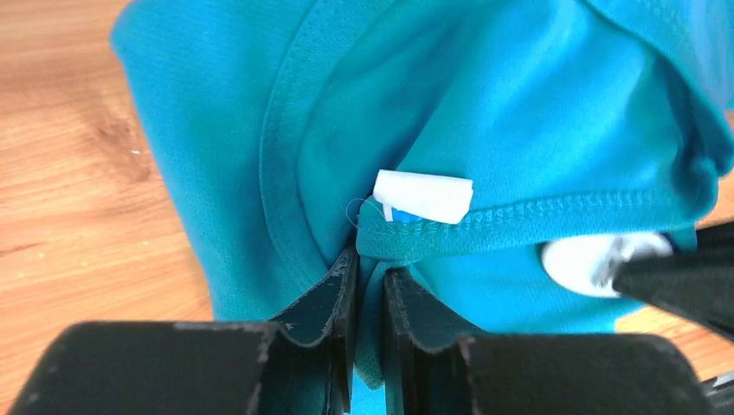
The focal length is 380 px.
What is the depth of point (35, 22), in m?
0.12
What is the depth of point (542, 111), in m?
0.11
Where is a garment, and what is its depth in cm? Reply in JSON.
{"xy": [551, 99], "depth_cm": 10.8}
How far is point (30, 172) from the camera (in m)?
0.14
